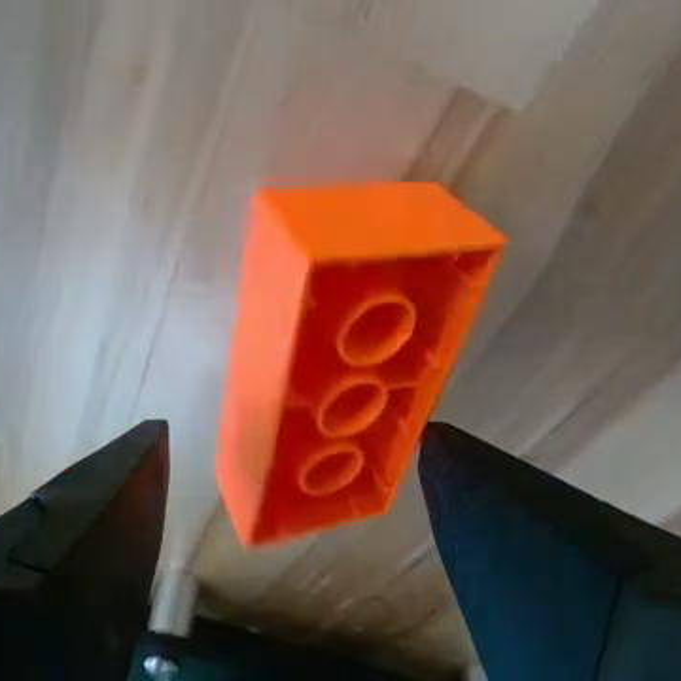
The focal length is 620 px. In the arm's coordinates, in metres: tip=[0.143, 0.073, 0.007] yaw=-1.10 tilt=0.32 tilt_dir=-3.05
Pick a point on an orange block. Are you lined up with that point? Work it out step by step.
Orange block: pixel (350, 360)
Going straight down, the gripper lands at: (306, 453)
Offset right in the image ≈ 0.005 m
Offset up in the image ≈ 0.028 m
Image right, in the arm's axes = (cos(yaw), sin(yaw)) = (cos(-1.10), sin(-1.10)) = (0.454, -0.891)
Image up, in the arm's axes = (-sin(yaw), cos(yaw)) = (0.891, 0.454)
Move = offset right * image right + offset up * image up = 0.005 * (0.454, -0.891) + 0.028 * (0.891, 0.454) = (0.027, 0.008) m
New position = tip + move = (0.143, 0.073) + (0.027, 0.008) = (0.170, 0.081) m
Length of the move = sqrt(0.027^2 + 0.008^2) = 0.028 m
Lined up (within 0.02 m)? 0.028 >= 0.02, so no
